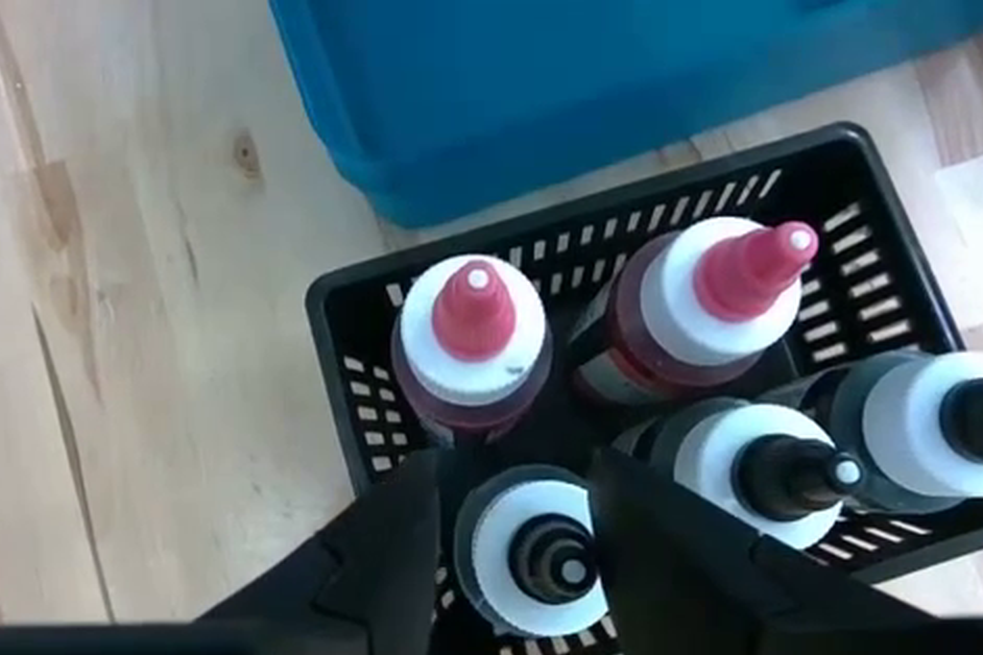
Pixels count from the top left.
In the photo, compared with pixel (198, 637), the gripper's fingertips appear higher.
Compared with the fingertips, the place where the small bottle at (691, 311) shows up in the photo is higher.
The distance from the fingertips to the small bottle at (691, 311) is 1.8 in.
